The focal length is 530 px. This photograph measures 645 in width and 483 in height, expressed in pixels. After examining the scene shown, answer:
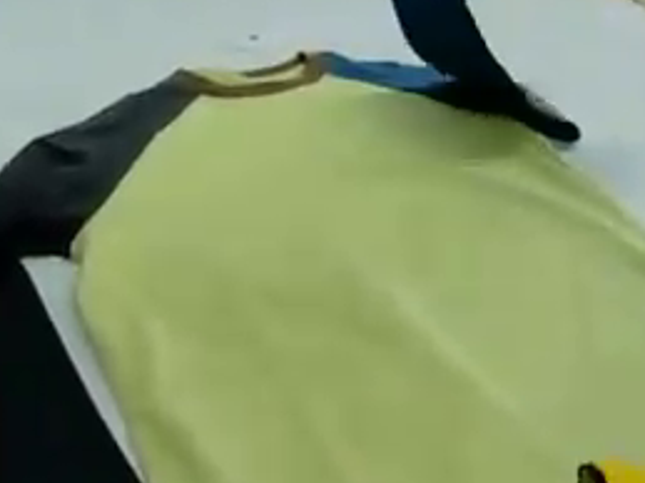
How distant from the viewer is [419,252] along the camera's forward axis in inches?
11.43

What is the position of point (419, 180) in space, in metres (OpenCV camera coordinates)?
(0.064, -0.040, 0.342)

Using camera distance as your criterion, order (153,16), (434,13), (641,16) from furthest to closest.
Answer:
(641,16)
(153,16)
(434,13)

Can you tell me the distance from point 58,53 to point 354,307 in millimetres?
416

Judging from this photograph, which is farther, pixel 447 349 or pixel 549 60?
pixel 549 60

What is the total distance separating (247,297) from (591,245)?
222mm

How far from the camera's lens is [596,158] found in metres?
0.410

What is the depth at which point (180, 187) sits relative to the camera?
0.311 meters

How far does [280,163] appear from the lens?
0.339m

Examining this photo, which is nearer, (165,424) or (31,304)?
(165,424)

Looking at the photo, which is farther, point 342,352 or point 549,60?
point 549,60

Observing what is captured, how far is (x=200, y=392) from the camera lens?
0.211m

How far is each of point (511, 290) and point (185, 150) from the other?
224 mm

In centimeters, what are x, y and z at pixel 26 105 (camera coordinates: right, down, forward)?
(-24.5, -11.5, 38.2)

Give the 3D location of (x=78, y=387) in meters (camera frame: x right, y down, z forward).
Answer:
(-0.104, 0.064, 0.205)

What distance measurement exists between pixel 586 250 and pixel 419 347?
0.148 meters

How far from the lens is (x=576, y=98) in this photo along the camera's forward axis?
500 mm

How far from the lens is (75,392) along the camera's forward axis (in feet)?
0.666

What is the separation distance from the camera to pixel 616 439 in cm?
21.2

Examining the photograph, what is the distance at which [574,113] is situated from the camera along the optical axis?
1.545 ft

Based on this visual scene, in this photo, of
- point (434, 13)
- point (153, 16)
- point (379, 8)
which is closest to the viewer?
point (434, 13)

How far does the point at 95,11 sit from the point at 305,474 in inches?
23.70

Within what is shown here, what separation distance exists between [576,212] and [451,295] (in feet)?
0.453
